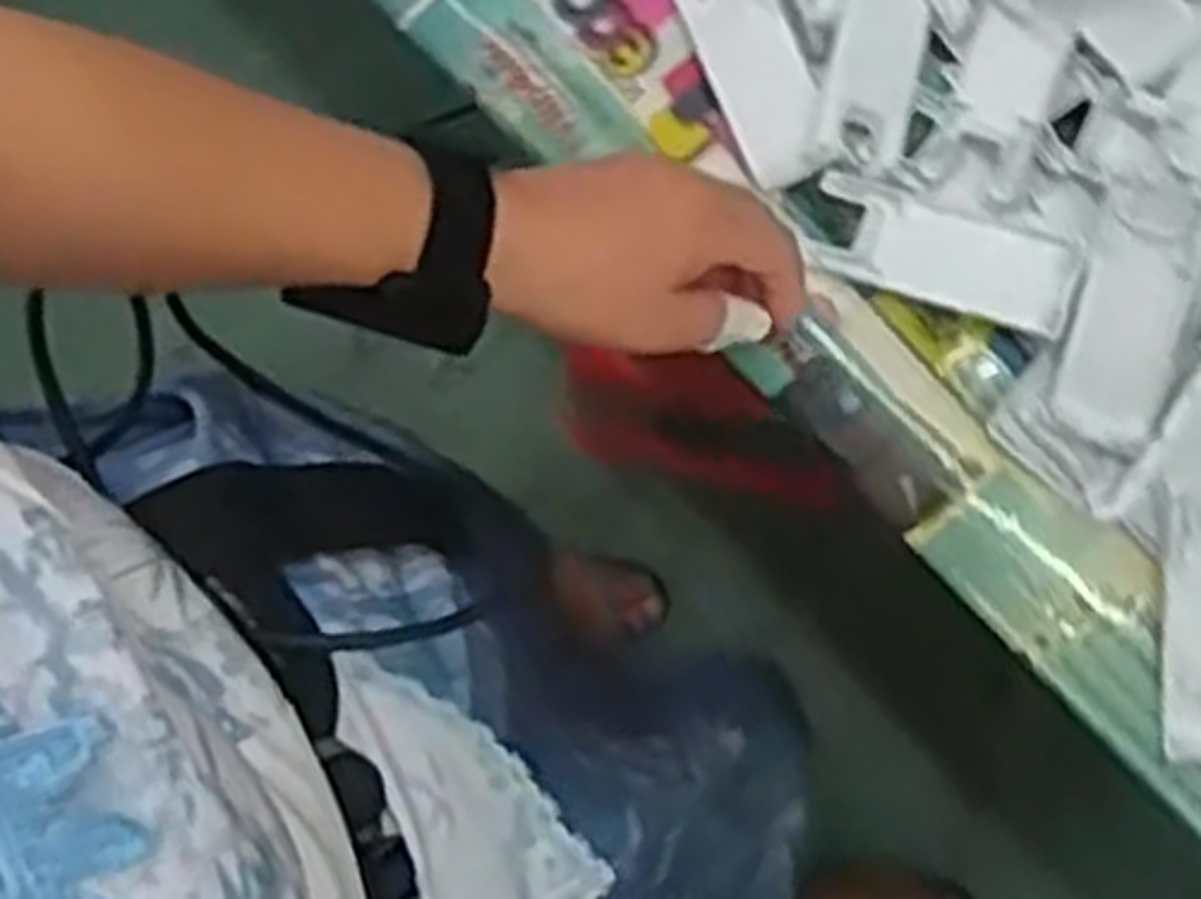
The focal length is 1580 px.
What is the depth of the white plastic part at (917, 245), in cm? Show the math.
Opposite edges: (787, 207), (1074, 293)
Physical size ≈ 11.6 cm
Size in pixels = √((1074 - 787)² + (293 - 207)²) = 300 px
Distance from the camera = focal length · physical size / size in pixels = 1580 · 11.6 / 300 = 61.1 cm
